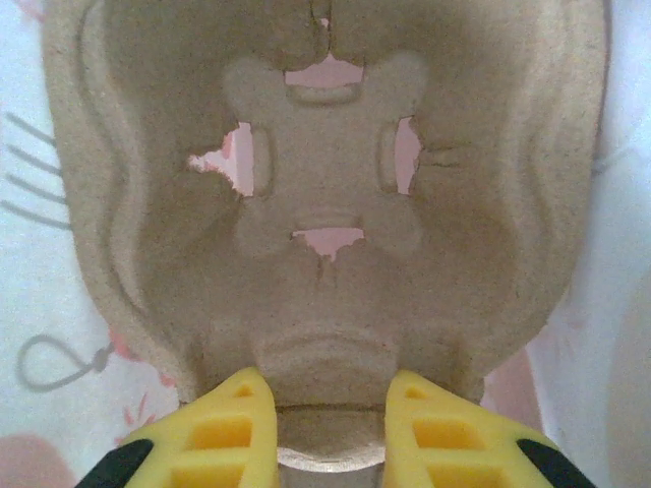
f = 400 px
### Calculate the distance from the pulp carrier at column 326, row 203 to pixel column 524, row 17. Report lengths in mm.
66 mm.

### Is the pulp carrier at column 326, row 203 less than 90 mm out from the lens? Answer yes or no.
No.

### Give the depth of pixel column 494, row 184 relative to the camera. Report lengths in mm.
83 mm.

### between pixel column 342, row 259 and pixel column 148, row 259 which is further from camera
Pixel column 342, row 259.

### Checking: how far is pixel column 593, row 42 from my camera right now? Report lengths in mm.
73 mm.

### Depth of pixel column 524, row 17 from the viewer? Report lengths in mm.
74 mm.

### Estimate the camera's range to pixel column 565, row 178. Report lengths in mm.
78 mm.

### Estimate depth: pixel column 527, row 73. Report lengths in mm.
76 mm.

